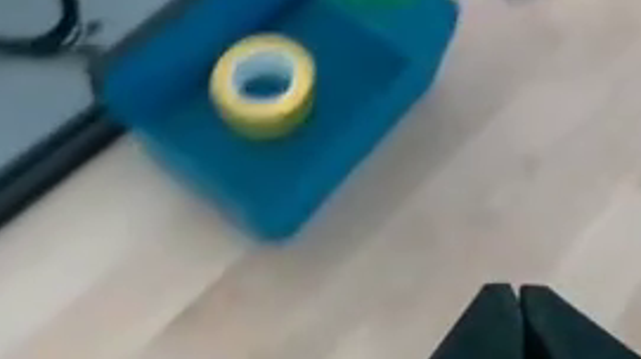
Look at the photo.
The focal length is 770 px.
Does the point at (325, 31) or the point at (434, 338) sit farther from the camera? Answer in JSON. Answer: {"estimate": "point at (325, 31)"}
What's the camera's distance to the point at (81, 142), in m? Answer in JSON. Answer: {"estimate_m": 0.484}
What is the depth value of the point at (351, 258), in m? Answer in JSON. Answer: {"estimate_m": 0.452}
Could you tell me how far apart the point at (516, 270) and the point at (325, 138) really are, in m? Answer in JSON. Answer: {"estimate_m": 0.145}
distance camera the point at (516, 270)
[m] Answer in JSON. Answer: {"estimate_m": 0.443}
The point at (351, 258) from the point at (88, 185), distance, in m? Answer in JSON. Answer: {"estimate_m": 0.163}
